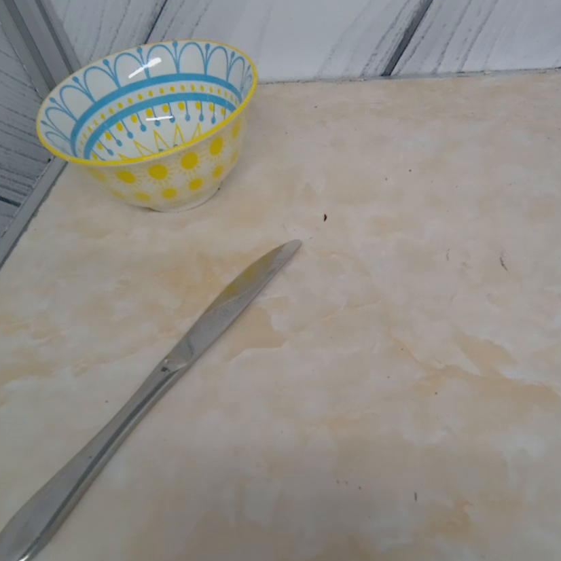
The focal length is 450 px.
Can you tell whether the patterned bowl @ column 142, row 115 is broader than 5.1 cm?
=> yes
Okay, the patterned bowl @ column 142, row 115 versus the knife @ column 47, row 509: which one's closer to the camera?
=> The knife, by the look of it.
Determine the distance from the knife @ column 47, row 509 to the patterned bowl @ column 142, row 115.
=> Estimated: 23.1 cm.
